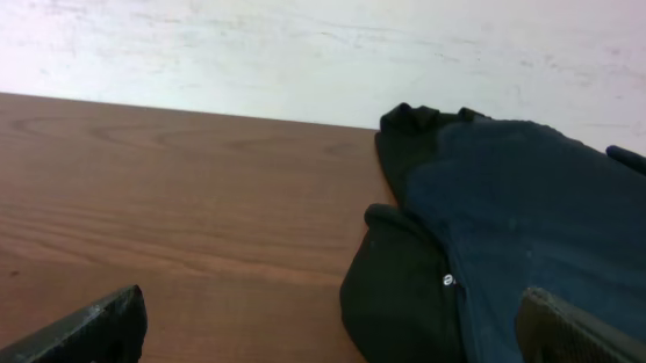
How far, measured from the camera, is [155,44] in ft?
1.875

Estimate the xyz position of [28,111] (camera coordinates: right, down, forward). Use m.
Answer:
(-0.441, -0.105, 0.566)

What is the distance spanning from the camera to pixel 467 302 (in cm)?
27.7

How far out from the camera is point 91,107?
599mm

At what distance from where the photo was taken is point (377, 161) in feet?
1.719

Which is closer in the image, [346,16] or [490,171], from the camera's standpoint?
[490,171]

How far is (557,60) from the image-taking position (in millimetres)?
547

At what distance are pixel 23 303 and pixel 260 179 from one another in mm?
251

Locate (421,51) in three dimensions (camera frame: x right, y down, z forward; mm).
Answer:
(145, -192, 552)

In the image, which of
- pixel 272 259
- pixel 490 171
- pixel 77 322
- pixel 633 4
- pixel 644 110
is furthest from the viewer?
pixel 644 110

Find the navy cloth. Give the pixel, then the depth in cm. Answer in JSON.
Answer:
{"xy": [542, 217], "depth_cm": 32.1}

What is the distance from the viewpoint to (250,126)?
58.7cm

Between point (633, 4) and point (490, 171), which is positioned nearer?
point (490, 171)

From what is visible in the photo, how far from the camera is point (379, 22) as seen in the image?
53.6 centimetres

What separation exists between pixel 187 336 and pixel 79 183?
0.253 meters

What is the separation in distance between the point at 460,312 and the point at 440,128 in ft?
1.035

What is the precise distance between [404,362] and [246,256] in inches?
6.49

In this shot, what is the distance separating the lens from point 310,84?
0.587 m
